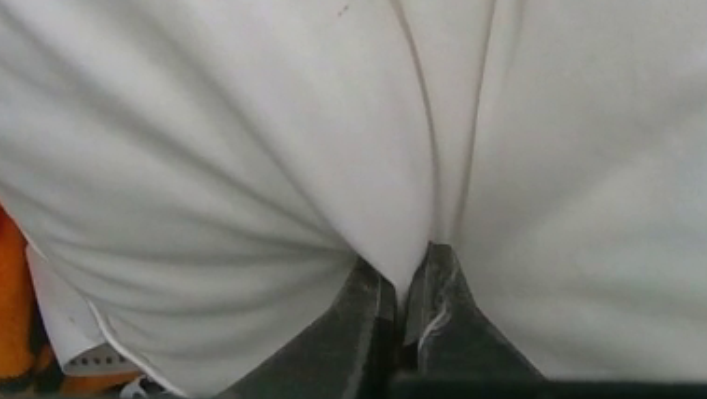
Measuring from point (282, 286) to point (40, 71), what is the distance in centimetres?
6.4

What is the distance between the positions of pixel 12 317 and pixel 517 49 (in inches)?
6.87

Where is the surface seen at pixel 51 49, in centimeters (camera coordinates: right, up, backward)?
(-5.7, 2.9, -16.1)

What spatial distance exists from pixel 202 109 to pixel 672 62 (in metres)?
0.096

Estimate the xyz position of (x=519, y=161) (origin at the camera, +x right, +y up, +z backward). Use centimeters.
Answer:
(3.5, 0.8, -16.5)

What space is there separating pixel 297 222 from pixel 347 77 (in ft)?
0.096

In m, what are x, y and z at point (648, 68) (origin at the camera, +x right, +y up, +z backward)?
(0.062, 0.028, -0.163)

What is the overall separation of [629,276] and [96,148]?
0.367ft

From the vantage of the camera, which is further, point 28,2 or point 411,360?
point 28,2

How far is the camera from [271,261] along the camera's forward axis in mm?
164

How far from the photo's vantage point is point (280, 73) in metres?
0.148

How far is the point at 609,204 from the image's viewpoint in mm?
168

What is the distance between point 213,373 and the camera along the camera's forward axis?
188 mm

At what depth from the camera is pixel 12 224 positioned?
24.7 centimetres

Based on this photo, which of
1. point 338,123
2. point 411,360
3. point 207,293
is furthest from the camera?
point 207,293

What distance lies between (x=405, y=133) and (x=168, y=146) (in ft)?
0.149

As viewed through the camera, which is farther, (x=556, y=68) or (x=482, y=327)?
(x=556, y=68)

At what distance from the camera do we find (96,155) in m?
0.166

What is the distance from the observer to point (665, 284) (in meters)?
0.166

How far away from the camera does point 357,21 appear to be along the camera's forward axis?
0.149m

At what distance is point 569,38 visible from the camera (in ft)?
0.529

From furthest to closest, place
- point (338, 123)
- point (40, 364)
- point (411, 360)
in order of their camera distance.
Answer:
point (40, 364) > point (338, 123) > point (411, 360)

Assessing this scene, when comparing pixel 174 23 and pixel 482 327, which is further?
pixel 174 23
